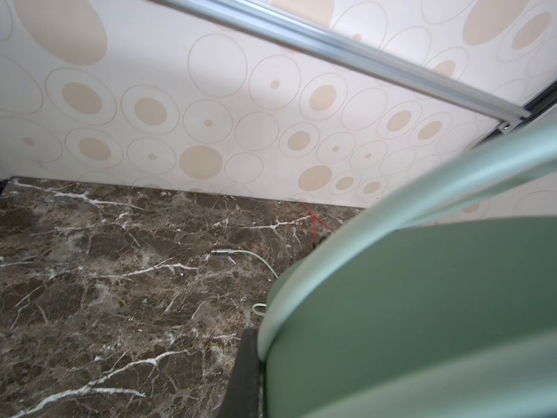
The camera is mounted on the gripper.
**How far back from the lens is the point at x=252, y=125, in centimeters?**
52.3 cm.

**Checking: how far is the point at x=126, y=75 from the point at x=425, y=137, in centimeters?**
71.7 cm.

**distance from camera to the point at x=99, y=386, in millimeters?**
358 mm.

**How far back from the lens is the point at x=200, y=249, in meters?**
0.550 m.

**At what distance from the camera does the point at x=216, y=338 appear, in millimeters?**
464 mm.

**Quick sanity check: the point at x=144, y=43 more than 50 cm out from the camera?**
No.

